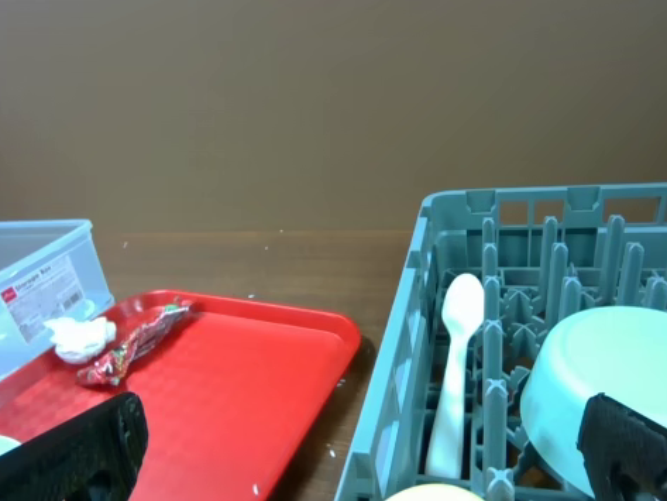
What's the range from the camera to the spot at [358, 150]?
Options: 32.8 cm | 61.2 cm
61.2 cm
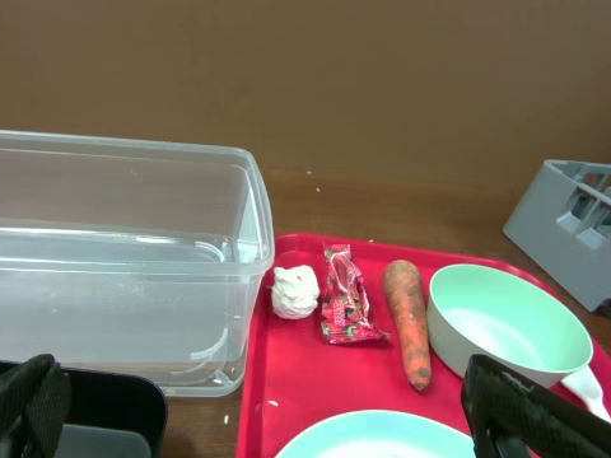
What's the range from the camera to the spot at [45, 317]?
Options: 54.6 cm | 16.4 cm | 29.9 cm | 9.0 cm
29.9 cm
